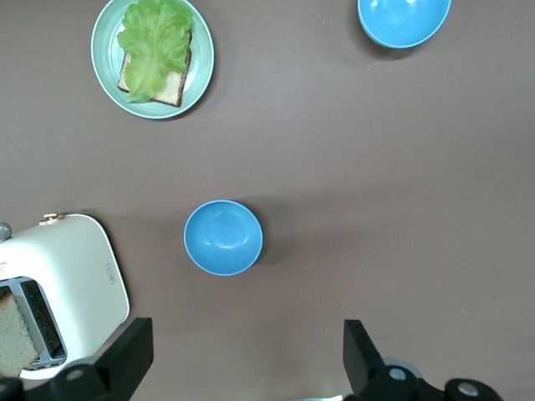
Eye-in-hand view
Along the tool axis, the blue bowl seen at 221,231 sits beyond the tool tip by 43 centimeters.
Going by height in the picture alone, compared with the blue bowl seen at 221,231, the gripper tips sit lower.
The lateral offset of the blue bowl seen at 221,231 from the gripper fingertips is 8 centimeters to the left.
